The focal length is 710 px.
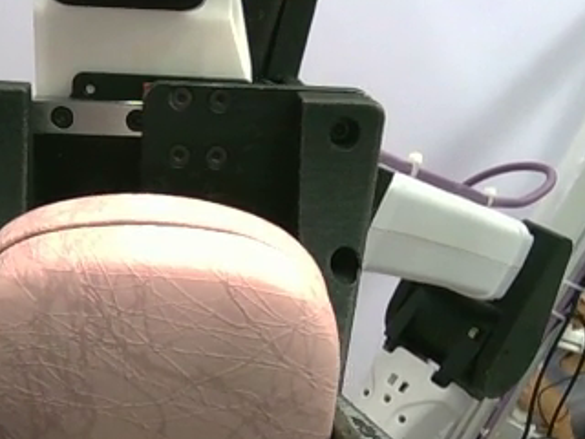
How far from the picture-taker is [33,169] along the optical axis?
0.174m

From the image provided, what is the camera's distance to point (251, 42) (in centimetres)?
26.1

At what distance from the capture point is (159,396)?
9.6 centimetres

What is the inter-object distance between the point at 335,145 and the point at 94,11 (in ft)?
0.234

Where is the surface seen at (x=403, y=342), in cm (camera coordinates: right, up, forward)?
(7.9, -9.0, 52.7)

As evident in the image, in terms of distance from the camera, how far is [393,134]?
818mm

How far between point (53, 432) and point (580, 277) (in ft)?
2.509

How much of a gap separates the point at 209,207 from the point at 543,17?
81.3cm

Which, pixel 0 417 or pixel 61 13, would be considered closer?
pixel 0 417

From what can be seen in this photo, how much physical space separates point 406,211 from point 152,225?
0.298 m

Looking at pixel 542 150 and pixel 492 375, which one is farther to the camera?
pixel 542 150

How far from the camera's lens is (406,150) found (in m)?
0.822

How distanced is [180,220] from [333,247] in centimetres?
8.1

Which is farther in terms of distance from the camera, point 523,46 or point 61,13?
point 523,46

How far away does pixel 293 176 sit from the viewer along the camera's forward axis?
0.185 m

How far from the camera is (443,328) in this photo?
51.3 cm

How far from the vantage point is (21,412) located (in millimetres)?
97

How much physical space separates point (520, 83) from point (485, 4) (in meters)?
0.096

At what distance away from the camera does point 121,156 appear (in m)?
0.189

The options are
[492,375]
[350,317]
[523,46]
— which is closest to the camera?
[350,317]

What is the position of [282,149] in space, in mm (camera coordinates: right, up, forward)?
(-3, 18, 189)

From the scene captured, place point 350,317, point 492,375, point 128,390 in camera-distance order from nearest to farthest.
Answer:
point 128,390 < point 350,317 < point 492,375

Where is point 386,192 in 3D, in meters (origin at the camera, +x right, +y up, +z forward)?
(0.046, 0.012, 0.365)
